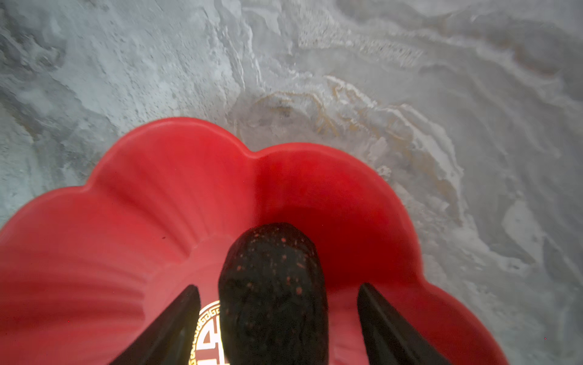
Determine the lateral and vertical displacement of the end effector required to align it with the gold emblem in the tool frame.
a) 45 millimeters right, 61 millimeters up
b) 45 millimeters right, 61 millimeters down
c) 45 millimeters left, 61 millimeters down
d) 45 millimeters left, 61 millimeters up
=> c
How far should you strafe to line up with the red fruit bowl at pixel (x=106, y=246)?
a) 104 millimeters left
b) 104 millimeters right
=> a
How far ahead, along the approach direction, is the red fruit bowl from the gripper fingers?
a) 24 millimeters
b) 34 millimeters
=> b
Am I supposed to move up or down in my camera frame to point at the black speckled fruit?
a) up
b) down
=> a
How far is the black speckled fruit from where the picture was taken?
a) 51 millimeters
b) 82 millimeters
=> b
